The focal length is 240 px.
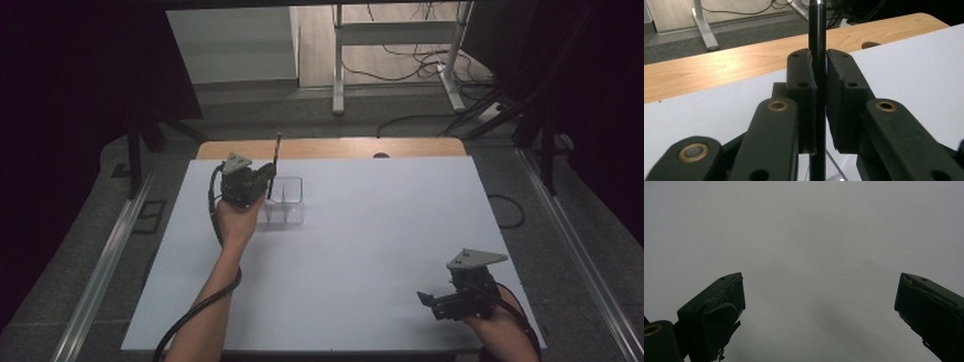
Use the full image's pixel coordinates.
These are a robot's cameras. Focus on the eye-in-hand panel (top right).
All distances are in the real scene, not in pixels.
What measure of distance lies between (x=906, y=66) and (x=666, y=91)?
1.138 ft

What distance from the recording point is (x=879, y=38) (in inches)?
18.51

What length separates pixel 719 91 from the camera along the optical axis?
0.29 m

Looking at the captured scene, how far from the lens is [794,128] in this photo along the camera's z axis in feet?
0.23

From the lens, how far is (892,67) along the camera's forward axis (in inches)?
14.70

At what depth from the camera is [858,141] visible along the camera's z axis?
0.09m

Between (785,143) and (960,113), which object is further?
(960,113)

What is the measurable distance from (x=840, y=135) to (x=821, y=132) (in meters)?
0.02

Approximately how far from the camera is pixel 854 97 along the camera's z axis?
8.4 cm

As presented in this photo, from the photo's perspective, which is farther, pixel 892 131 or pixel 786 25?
pixel 786 25

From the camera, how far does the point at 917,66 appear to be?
38.3 centimetres

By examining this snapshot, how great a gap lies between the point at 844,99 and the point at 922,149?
3.1cm

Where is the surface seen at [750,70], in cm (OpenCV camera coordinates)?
(-7.8, -2.9, 35.5)

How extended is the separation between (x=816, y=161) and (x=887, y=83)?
0.27 metres

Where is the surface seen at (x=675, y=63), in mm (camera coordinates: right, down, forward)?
(-185, -38, 346)

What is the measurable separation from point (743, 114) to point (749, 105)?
15mm

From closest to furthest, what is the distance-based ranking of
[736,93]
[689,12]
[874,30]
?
[736,93], [874,30], [689,12]

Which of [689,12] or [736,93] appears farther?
[689,12]

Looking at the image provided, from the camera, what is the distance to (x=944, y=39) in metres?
0.46

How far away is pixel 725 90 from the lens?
0.29 meters

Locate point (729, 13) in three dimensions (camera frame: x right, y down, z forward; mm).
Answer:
(-527, -547, 1726)

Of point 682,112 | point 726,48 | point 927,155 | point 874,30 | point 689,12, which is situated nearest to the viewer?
point 927,155

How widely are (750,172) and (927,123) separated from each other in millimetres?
289
